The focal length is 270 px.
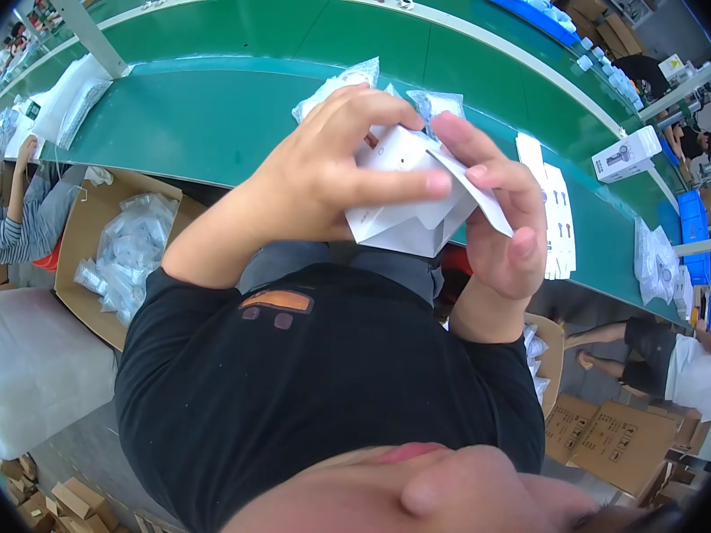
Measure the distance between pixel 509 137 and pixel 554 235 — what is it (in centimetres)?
22.6

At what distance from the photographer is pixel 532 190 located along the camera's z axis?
0.13m

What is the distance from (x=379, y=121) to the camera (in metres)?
0.14

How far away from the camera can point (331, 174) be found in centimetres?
14.9

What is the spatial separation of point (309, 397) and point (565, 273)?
0.55 m

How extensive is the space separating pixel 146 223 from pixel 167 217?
99mm

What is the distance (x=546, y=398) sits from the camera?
76.7cm

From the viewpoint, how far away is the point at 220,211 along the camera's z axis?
0.21m

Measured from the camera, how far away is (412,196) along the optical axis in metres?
0.12

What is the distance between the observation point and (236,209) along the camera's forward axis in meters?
0.20

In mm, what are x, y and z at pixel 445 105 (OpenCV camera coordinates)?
(152, -266, 378)

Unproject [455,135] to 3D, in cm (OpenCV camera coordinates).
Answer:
(6.1, -7.9, 14.3)

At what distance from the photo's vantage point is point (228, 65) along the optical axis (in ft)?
1.36

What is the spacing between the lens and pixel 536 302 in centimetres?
118.2

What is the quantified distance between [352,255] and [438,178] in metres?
0.49

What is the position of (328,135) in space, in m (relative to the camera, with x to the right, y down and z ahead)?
(-0.014, -0.073, 0.138)

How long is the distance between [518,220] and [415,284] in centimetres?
44.1

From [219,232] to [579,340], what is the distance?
1400mm
